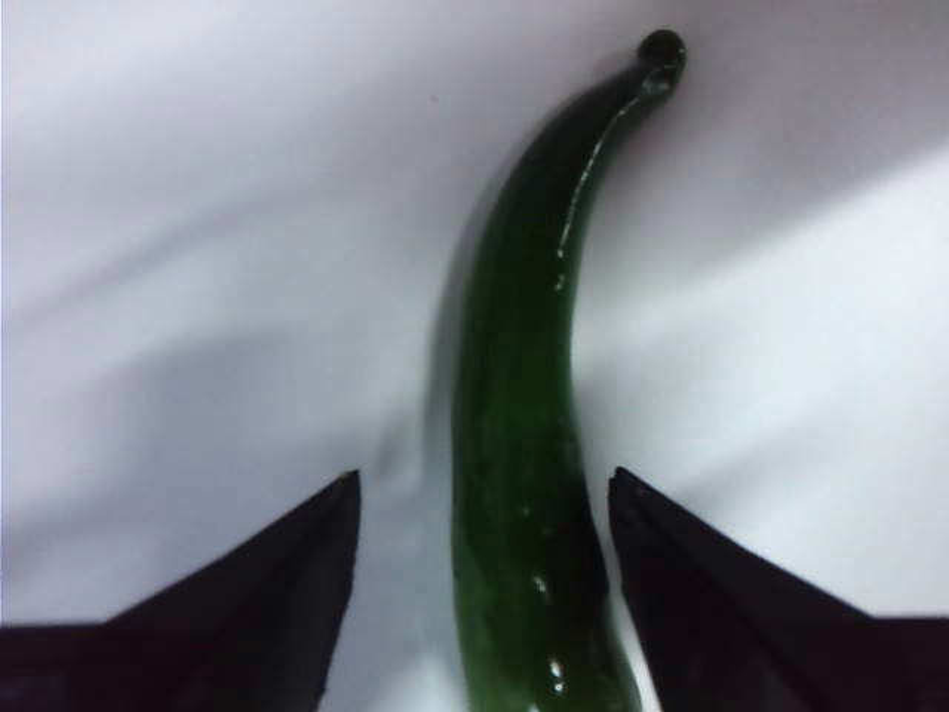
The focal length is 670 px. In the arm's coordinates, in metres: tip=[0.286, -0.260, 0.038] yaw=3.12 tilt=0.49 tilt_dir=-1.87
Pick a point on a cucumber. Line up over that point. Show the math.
Cucumber: at (519, 430)
Where the gripper would land: (485, 493)
Offset right in the picture ≈ 0.005 m
Offset up in the picture ≈ 0.012 m
Picture right, in the arm's axes = (cos(yaw), sin(yaw)) = (cos(3.12), sin(3.12)) = (-1.000, 0.022)
Picture up, in the arm's axes = (-sin(yaw), cos(yaw)) = (-0.022, -1.000)
Move = offset right · picture right + offset up · picture up = 0.005 · (-1.000, 0.022) + 0.012 · (-0.022, -1.000) = (-0.005, -0.012) m
Target = tip + move = (0.286, -0.260) + (-0.005, -0.012) = (0.281, -0.272) m
Distance to move = √((-0.005)² + (-0.012)²) = 0.013 m
Lined up to begin with (within 0.02 m)? 0.013 < 0.02, so yes
